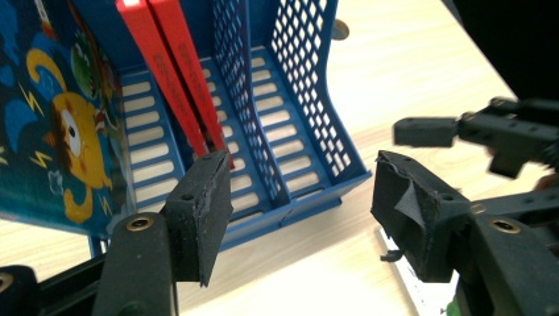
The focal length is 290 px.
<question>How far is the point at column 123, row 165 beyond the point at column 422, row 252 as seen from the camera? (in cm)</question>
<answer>23.4 centimeters.</answer>
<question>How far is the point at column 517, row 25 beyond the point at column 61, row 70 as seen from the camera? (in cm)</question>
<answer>78.3 centimeters.</answer>
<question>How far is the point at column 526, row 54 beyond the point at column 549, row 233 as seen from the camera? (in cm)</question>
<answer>88.6 centimeters.</answer>
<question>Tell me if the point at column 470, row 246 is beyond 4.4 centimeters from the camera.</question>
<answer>yes</answer>
